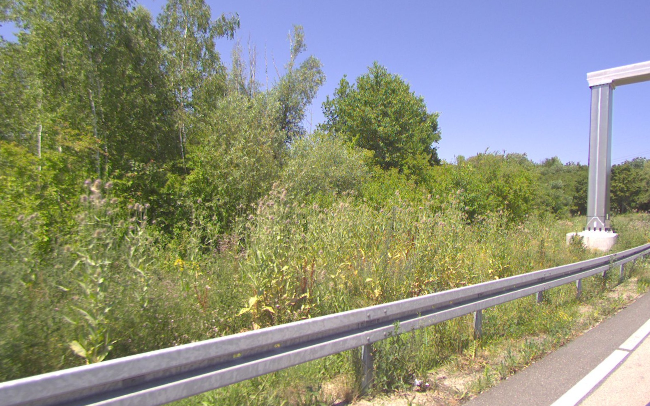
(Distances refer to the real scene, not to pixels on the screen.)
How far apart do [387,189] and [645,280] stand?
31.2 ft

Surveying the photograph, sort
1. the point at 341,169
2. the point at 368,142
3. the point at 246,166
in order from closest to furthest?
the point at 246,166 < the point at 341,169 < the point at 368,142

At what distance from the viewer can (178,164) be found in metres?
12.2

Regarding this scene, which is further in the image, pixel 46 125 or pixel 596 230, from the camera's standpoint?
pixel 596 230

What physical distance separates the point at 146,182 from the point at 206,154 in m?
1.72

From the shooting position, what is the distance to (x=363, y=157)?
2009 centimetres

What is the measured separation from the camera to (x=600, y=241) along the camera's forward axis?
651 inches

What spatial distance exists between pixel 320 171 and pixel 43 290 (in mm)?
11423

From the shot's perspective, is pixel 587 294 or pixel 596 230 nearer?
pixel 587 294

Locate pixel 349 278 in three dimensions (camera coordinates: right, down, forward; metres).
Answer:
(0.47, 1.38, 7.71)

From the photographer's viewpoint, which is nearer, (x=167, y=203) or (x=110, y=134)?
(x=167, y=203)

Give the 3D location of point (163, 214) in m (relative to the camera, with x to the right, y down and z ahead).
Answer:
(-4.36, 0.31, 10.95)

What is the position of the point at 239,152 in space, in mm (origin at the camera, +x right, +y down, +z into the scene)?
(-2436, -1368, 11661)

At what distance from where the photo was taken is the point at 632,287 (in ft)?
29.9

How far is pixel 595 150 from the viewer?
730 inches

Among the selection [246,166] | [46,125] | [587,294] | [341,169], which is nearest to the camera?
[587,294]

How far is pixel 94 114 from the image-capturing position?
34.6 feet

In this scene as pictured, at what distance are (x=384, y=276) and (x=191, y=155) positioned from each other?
22.1ft

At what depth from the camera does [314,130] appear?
1700cm

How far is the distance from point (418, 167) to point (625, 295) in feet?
44.6

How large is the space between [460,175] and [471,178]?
0.54 metres

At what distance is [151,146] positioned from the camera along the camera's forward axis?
44.8 ft

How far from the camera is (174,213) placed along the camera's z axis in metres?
11.0
